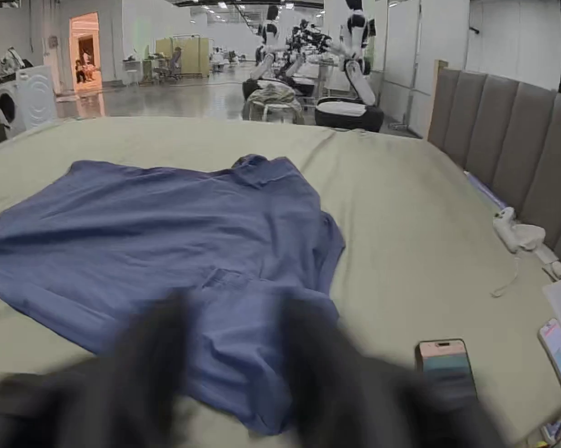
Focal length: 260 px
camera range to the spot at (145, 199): 0.436m
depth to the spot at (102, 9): 4.055m
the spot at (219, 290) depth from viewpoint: 0.308m
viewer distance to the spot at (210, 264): 0.343m
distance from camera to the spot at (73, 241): 0.320m
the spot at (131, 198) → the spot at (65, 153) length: 0.456m
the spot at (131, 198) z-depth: 0.435m
